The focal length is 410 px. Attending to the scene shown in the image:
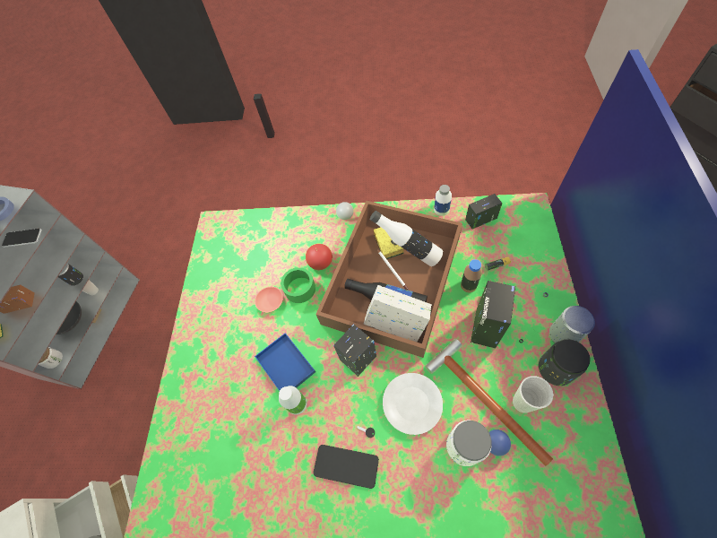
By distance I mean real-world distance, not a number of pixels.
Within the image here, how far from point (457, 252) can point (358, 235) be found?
0.993ft

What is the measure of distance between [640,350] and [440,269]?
1.703 feet

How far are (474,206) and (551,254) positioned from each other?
0.868ft

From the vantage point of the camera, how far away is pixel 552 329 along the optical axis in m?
1.066

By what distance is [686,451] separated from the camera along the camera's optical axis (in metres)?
0.782

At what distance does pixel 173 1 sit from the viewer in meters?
2.226

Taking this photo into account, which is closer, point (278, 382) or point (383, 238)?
point (278, 382)

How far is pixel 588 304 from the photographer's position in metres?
1.151

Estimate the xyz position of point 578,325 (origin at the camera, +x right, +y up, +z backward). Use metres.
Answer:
(0.527, -0.136, -0.983)

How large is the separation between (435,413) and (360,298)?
1.225 ft

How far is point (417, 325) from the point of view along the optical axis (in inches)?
41.12

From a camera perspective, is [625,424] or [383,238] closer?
[625,424]

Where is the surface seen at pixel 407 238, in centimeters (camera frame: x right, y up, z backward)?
(13.5, 8.3, -113.9)

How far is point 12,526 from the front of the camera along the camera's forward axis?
1253 mm

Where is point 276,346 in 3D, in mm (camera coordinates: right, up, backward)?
(-228, -215, -1140)

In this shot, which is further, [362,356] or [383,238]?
[383,238]

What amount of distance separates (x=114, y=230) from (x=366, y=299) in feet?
6.740

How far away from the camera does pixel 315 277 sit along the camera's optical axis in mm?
1240

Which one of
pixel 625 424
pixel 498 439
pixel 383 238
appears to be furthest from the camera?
pixel 383 238

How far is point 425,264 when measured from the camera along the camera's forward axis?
1.225 m

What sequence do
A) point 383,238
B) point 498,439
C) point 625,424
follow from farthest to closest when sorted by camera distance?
point 383,238 → point 625,424 → point 498,439

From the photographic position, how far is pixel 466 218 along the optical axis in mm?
1280

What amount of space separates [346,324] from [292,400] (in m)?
0.234
